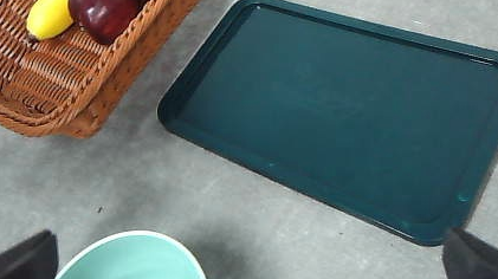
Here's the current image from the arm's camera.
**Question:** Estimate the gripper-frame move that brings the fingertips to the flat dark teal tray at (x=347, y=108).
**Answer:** right 7.6 centimeters, then down 7.3 centimeters, then forward 29.2 centimeters

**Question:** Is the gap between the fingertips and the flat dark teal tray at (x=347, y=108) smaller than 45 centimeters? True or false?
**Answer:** true

